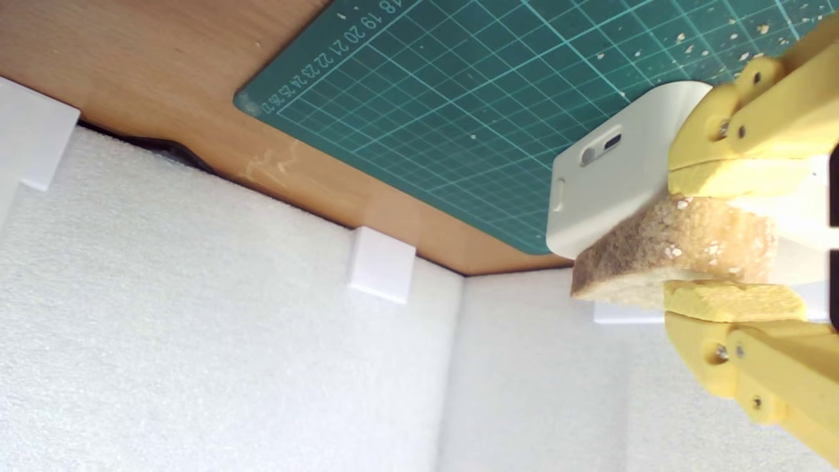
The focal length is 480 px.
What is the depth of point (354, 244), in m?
0.52
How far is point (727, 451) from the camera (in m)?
0.37
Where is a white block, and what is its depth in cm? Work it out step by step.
Location: (383, 254)
Edges: (372, 294), (389, 237)
Apparent span = √((389 - 372)² + (294 - 237)²) = 59 px
True span ≈ 6.6 cm
Distance from the camera = focal length · true span / apparent span = 480 · 6.6 / 59 = 53.7 cm
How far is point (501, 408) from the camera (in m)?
0.52
